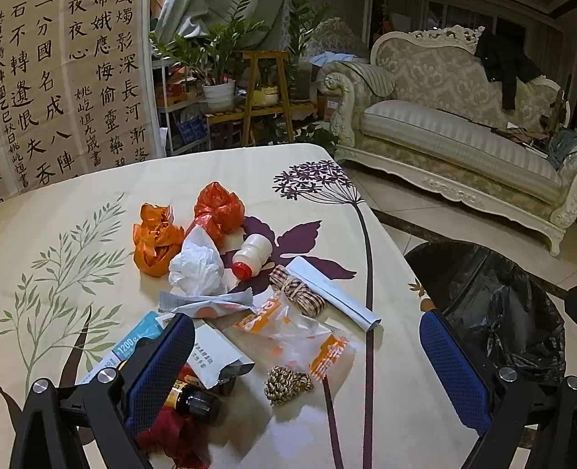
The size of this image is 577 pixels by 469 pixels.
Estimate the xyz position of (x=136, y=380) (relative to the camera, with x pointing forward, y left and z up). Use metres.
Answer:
(0.066, 0.046, -0.043)

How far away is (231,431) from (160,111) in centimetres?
136.7

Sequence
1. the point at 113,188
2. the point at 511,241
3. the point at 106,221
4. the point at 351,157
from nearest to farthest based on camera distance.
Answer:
the point at 106,221 < the point at 113,188 < the point at 511,241 < the point at 351,157

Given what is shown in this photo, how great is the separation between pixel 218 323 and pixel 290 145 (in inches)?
14.32

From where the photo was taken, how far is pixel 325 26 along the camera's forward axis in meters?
2.724

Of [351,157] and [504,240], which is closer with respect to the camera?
[504,240]

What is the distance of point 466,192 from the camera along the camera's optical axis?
1325 millimetres

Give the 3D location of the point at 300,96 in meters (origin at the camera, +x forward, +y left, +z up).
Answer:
(1.281, -0.050, 0.696)

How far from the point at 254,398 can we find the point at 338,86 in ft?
5.435

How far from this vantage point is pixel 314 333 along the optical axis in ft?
0.571

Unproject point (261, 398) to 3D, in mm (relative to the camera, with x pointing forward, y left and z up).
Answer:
(155, 18, -104)

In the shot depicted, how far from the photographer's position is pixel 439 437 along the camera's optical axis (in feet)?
0.401

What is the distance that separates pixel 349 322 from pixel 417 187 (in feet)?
5.395

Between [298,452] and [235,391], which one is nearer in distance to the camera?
[298,452]

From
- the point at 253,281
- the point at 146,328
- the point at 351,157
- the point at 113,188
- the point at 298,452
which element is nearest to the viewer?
the point at 298,452

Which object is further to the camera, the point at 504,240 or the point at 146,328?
the point at 504,240

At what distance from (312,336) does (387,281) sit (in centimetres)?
9.5

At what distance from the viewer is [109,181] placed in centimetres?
39.0

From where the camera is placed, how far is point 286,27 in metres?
1.408

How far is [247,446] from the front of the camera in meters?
0.129

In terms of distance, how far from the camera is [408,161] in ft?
4.764

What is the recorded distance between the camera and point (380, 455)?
0.120m

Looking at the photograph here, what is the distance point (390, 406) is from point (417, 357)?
4.3 cm
